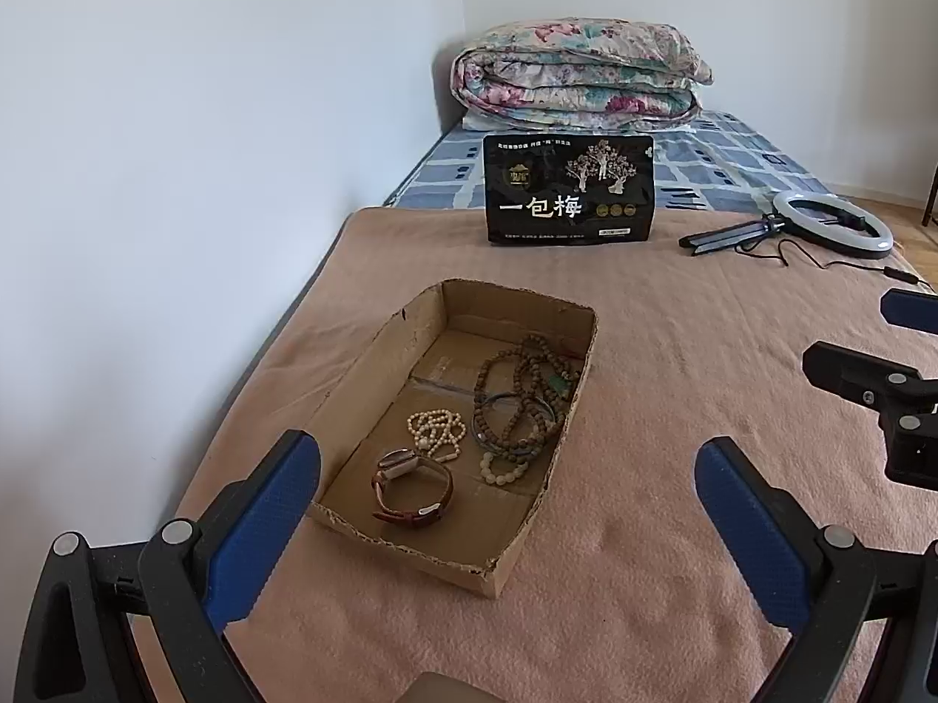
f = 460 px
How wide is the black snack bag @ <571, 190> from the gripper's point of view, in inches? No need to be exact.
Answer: 6 in.
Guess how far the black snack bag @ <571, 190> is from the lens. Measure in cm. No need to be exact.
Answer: 60 cm.
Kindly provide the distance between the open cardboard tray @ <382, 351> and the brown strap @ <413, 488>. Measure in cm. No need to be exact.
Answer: 13 cm.
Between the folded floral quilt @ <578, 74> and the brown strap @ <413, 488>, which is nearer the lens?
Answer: The brown strap.
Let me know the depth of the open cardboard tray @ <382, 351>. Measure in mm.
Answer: 389 mm.
